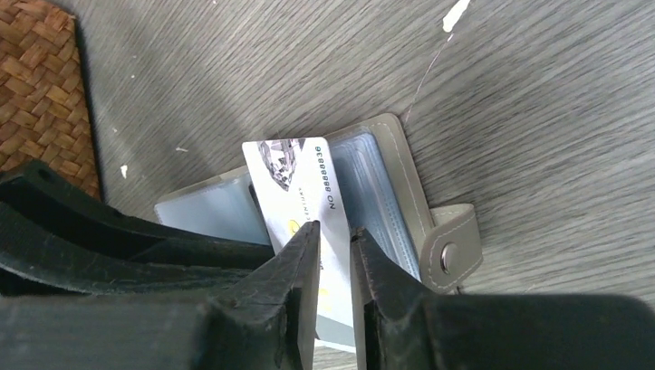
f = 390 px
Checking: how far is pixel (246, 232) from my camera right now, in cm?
Pixel (246, 232) sits about 19.8 centimetres away.
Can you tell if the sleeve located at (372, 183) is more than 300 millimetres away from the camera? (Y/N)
N.
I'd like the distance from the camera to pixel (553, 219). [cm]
It's roughly 13.1 centimetres from the lens.
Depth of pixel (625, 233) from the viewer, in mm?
It's 121 millimetres away.
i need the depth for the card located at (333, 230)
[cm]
Somewhere near 15.6 centimetres.
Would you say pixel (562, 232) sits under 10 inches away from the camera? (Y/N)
Y.
